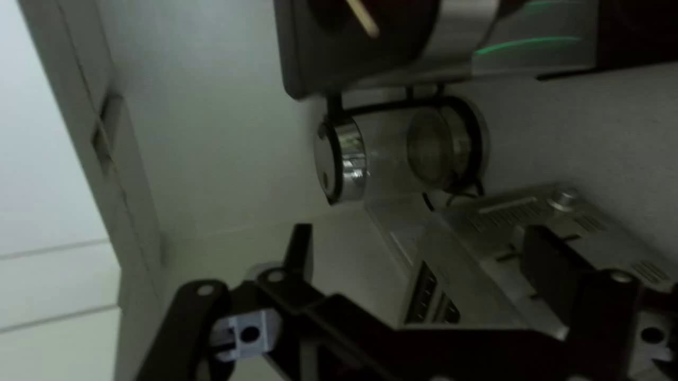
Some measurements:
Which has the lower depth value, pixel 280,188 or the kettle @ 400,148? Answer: the kettle @ 400,148
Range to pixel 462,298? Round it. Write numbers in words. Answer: fifteen inches
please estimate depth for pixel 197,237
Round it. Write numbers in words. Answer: twenty-nine inches
